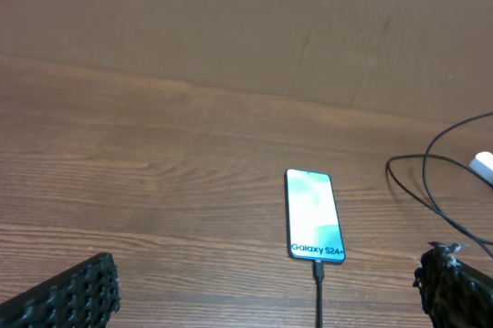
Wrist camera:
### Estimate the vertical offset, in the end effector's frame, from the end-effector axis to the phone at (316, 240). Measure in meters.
down: 0.192

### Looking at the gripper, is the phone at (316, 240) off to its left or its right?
right

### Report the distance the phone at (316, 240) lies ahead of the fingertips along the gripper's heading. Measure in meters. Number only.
0.240

